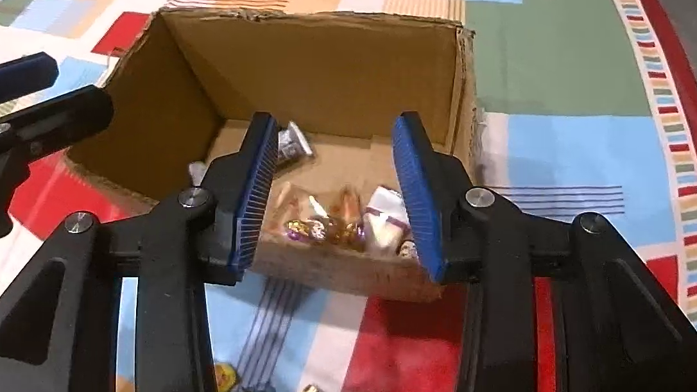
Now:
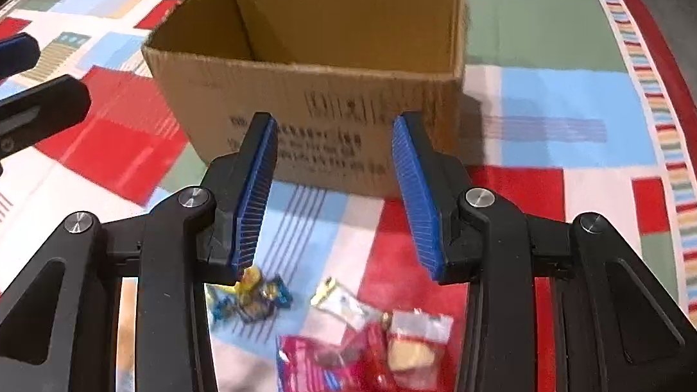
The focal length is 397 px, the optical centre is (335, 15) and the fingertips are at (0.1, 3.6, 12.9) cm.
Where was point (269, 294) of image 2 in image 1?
out of view
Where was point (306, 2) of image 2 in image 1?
[267, 59]
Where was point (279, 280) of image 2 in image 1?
[255, 387]
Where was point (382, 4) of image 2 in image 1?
[363, 65]
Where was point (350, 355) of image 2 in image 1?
out of view
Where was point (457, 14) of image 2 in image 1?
[459, 87]
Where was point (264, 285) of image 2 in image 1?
[240, 391]
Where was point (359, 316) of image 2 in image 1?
out of view
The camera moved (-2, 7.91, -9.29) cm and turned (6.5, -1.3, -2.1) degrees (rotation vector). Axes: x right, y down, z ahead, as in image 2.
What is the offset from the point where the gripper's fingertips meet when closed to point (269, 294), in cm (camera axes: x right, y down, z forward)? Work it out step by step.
Match in image 1: out of view, so can't triangulate
Depth by eye ≈ 23.1 cm
Right of the camera ≈ -4.7 cm
Down from the camera ≈ 20.0 cm
Offset = (right, down, depth) - fingertips = (-4.7, 20.0, 23.1) - (0.1, 3.6, 12.9) = (-4.8, 16.4, 10.2) cm
If I closed now, would that point be between the fingertips? no
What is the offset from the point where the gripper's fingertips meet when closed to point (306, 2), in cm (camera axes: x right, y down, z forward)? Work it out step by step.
Match in image 1: (267, 59)
Lens distortion: small
With the camera's turn undone = (267, 59) rotated by (-6.5, 1.3, 2.1) degrees = (273, 103)
Disparity in y = 103 - 2 = 101 px
Pixels from centre = 103 - 15 = 88 px
Depth = (focal length * move down - pixels from centre * move ahead) / disparity = (397 * 7.91 - 88 * (-9.29)) / 101 = (3140.27 - (-817.52)) / 101 = 3957.79 / 101 = 39.2 cm
Right of the camera = (x - centre x) * depth / focal length = (306 - 335) * 39.2 / 397 = -2.9 cm
Down from the camera = (y - centre y) * depth / focal length = (2 - 15) * 39.2 / 397 = -1.3 cm
Offset = (right, down, depth) - fingertips = (-2.9, -1.3, 39.2) - (0.1, 3.6, 12.9) = (-3.0, -4.9, 26.3) cm
If I closed now, would that point be between the fingertips? no
